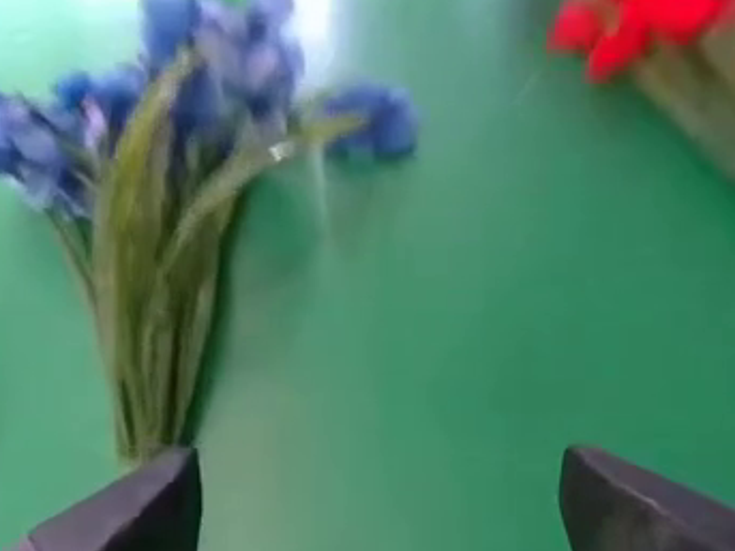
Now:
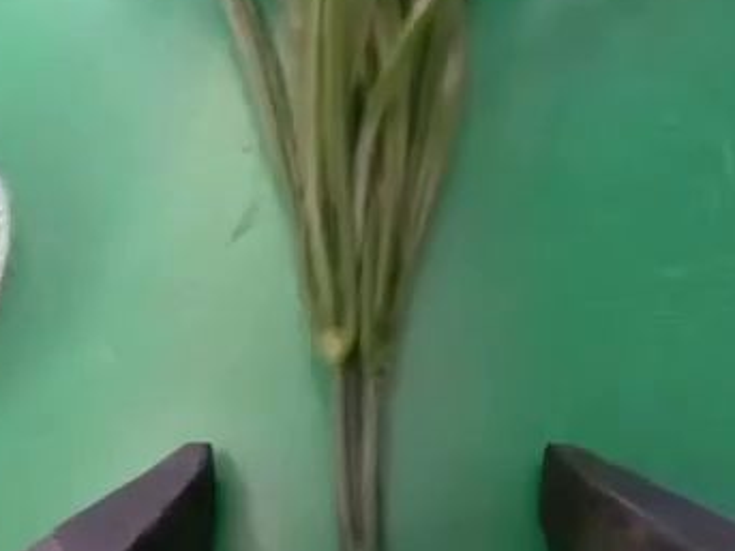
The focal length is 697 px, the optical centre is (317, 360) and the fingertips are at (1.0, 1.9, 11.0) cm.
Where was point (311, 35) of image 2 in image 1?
[111, 287]
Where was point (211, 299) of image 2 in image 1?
[72, 462]
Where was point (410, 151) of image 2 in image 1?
[176, 341]
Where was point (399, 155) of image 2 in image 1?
[167, 344]
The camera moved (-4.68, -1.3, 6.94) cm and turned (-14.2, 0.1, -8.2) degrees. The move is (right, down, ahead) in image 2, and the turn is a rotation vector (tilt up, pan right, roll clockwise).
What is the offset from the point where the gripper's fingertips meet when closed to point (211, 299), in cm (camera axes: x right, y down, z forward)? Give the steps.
Match in image 1: (72, 462)
Lens distortion: small
With the camera's turn undone = (72, 462) rotated by (14.2, -0.1, 8.2) degrees = (71, 253)
Parallax in x = 71 - 211 = -140 px
Pixels from centre = 71 - 317 = -246 px
Depth = (focal length * move right - pixels from centre * move ahead) / parallax = (697 * (-4.68) - (-246) * 6.94) / (-140) = (-3261.96 - (-1707.24)) / (-140) = -1554.72 / (-140) = 11.1 cm
Right of the camera = (x - centre x) * depth / focal length = (211 - 317) * 11.1 / 697 = -1.7 cm
Down from the camera = (y - centre y) * depth / focal length = (299 - 360) * 11.1 / 697 = -1.0 cm
From the fingertips = (right, down, depth) - fingertips = (-1.7, -1.0, 11.1) - (1.0, 1.9, 11.0) = (-2.7, -2.9, 0.1) cm
Between the fingers? no
